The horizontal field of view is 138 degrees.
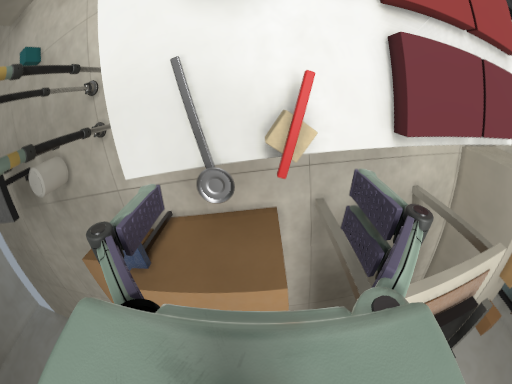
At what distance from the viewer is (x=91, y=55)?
0.826 m

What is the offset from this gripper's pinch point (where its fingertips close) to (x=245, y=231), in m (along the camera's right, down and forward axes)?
(-0.051, 0.189, 0.897)

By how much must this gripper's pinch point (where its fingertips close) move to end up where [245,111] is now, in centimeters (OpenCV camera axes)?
(-1.4, -11.7, 15.5)

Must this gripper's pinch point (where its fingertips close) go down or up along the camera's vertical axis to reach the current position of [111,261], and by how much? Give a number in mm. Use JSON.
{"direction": "down", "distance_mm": 22}

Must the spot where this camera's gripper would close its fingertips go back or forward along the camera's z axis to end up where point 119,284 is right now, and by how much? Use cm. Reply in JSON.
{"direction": "back", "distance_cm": 7.4}

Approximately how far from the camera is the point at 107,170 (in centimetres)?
113.7

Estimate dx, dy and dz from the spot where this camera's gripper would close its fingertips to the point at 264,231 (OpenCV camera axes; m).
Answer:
(0.041, 0.185, 0.875)

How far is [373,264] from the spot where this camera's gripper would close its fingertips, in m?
0.079

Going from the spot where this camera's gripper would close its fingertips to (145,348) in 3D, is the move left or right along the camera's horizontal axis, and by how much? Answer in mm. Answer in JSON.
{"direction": "left", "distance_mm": 19}

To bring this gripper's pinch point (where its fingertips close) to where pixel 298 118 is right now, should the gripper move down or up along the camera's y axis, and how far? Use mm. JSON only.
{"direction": "up", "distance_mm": 91}

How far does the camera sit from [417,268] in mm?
1470

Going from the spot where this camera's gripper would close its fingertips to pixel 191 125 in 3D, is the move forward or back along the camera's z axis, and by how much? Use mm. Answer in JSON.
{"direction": "forward", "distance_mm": 158}

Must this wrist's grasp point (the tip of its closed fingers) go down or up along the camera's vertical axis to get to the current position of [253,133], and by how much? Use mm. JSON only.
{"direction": "up", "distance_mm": 88}

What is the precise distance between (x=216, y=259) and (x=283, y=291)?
32.5cm

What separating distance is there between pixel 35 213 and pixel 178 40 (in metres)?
2.428

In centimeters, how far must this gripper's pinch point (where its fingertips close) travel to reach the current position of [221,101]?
20.5

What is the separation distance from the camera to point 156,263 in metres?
0.862

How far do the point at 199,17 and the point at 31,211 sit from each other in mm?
2538

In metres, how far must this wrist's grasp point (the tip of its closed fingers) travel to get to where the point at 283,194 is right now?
1.066

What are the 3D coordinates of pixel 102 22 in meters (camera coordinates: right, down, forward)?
(-0.261, -0.288, 0.211)
